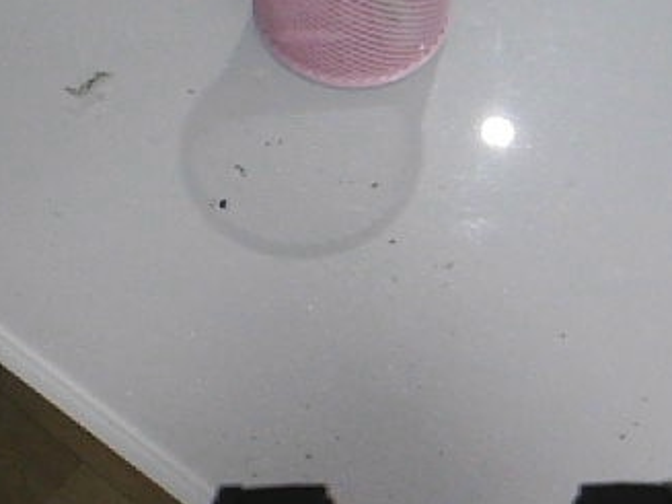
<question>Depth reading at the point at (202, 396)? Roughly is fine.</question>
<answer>From where the picture was taken, the point at (202, 396) is about 36 centimetres away.</answer>
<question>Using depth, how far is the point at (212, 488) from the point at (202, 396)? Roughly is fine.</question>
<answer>Between the point at (212, 488) and the point at (202, 396), the distance is 3 centimetres.</answer>
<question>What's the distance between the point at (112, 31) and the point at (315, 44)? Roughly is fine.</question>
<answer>The direct distance between the point at (112, 31) and the point at (315, 44) works out to 9 centimetres.</answer>
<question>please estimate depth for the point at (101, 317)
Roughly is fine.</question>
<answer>The z-distance from the camera to the point at (101, 317) is 37 centimetres.</answer>
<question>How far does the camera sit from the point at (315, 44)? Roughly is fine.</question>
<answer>The camera is separated from the point at (315, 44) by 39 centimetres.</answer>
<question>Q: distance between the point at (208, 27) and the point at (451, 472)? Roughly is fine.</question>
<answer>The distance of the point at (208, 27) from the point at (451, 472) is about 21 centimetres.</answer>
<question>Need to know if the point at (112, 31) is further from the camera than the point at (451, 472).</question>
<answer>Yes</answer>
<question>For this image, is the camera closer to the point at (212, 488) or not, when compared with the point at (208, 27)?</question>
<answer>Yes</answer>
